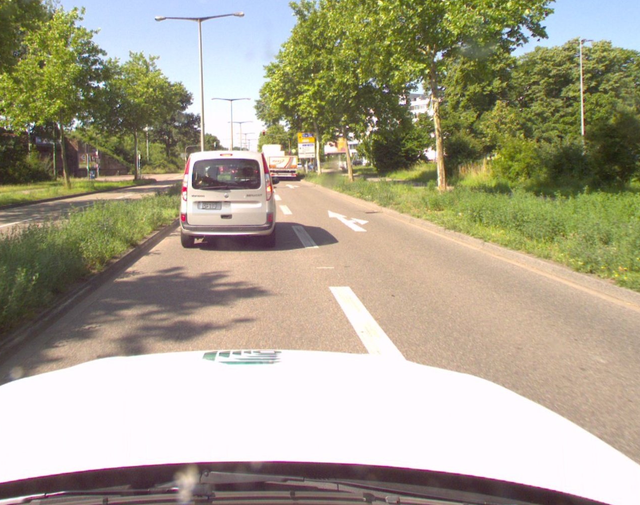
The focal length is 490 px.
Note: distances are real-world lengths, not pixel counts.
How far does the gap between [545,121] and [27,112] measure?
7895 cm

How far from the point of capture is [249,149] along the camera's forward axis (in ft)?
26.7

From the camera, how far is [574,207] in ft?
34.8

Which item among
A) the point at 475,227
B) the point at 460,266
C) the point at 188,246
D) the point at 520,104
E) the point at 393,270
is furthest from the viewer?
the point at 520,104

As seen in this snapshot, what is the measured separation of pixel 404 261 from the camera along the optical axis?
7.89m

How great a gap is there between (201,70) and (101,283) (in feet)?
76.7

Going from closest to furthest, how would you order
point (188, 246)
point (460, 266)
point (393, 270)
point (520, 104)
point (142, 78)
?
point (393, 270) < point (460, 266) < point (188, 246) < point (142, 78) < point (520, 104)

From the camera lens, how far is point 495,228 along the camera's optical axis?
33.3ft

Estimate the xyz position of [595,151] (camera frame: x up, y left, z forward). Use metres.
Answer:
(3.82, -9.84, 19.59)

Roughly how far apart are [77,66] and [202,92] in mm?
7207

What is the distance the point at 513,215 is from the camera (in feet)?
32.2

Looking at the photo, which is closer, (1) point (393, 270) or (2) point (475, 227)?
(1) point (393, 270)

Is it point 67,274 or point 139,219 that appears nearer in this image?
point 67,274

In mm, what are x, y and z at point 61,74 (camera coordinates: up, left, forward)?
(9621, 14458, 23985)

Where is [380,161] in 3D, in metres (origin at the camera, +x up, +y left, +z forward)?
(8.87, -5.55, 48.54)

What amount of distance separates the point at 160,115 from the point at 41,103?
63.8ft

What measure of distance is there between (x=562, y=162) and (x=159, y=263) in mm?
20881

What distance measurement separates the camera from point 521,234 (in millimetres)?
8767

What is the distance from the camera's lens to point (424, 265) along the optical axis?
25.2 ft

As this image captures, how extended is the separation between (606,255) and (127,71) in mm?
45094

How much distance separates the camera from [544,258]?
773cm

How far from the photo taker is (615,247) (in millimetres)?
7183

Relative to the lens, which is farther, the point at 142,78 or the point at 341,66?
the point at 142,78
